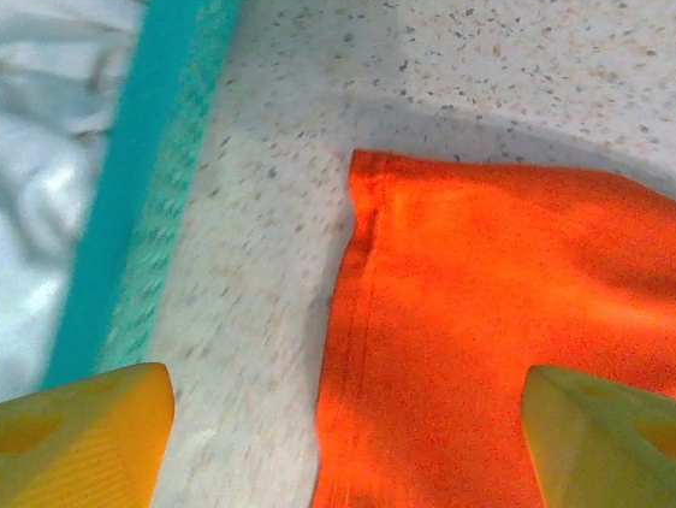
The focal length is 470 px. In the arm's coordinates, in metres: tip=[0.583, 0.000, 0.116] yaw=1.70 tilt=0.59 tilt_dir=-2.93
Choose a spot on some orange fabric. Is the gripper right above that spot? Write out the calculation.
Orange fabric: at (484, 272)
Spot straight below the gripper: (359, 331)
Offset right in the picture ~ 0.050 m
Offset up in the picture ~ 0.024 m
Picture right, in the arm's axes = (cos(yaw), sin(yaw)) = (cos(1.70), sin(1.70)) = (-0.129, 0.992)
Picture up, in the arm's axes = (-sin(yaw), cos(yaw)) = (-0.992, -0.129)
Move = offset right * picture right + offset up * picture up = 0.050 * (-0.129, 0.992) + 0.024 * (-0.992, -0.129) = (-0.030, 0.047) m
Target = tip + move = (0.583, 0.000) + (-0.030, 0.047) = (0.553, 0.047) m
Length of the move = sqrt((-0.030)**2 + 0.047**2) = 0.056 m
Lined up (within 0.02 m)? 0.056 >= 0.02, so no
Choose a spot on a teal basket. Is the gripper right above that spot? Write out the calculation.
Teal basket: at (162, 116)
Spot straight below the gripper: (359, 331)
Offset right in the picture ~ -0.041 m
Offset up in the picture ~ 0.059 m
Picture right, in the arm's axes = (cos(yaw), sin(yaw)) = (cos(1.70), sin(1.70)) = (-0.129, 0.992)
Picture up, in the arm's axes = (-sin(yaw), cos(yaw)) = (-0.992, -0.129)
Move = offset right * picture right + offset up * picture up = -0.041 * (-0.129, 0.992) + 0.059 * (-0.992, -0.129) = (-0.053, -0.048) m
Target = tip + move = (0.583, 0.000) + (-0.053, -0.048) = (0.530, -0.048) m
Length of the move = sqrt((-0.053)**2 + (-0.048)**2) = 0.072 m
Lined up (within 0.02 m)? 0.072 >= 0.02, so no
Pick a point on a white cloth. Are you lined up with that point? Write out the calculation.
White cloth: at (51, 1)
Spot straight below the gripper: (359, 331)
Offset right in the picture ~ -0.130 m
Offset up in the picture ~ 0.139 m
Picture right, in the arm's axes = (cos(yaw), sin(yaw)) = (cos(1.70), sin(1.70)) = (-0.129, 0.992)
Picture up, in the arm's axes = (-sin(yaw), cos(yaw)) = (-0.992, -0.129)
Move = offset right * picture right + offset up * picture up = -0.130 * (-0.129, 0.992) + 0.139 * (-0.992, -0.129) = (-0.121, -0.147) m
Target = tip + move = (0.583, 0.000) + (-0.121, -0.147) = (0.462, -0.147) m
Length of the move = sqrt((-0.121)**2 + (-0.147)**2) = 0.190 m
Lined up (within 0.02 m)? 0.190 >= 0.02, so no
